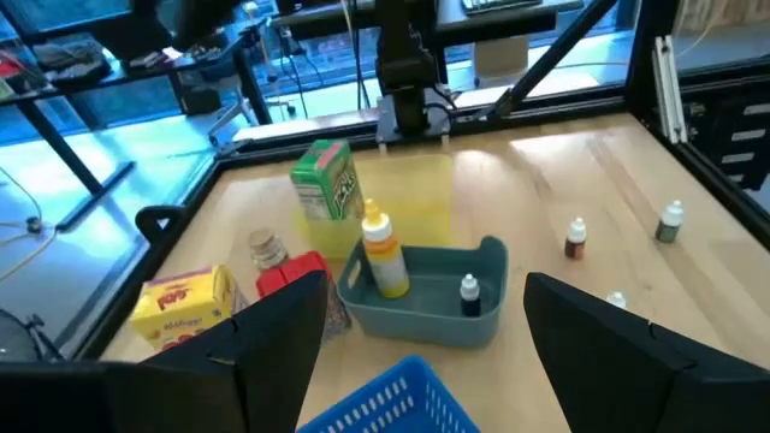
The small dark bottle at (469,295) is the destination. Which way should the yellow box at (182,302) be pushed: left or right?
right

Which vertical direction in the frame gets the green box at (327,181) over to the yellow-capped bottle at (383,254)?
down

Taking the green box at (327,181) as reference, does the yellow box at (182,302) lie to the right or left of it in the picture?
left

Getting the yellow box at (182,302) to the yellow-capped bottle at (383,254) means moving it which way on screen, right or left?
right

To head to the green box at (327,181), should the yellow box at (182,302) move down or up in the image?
up

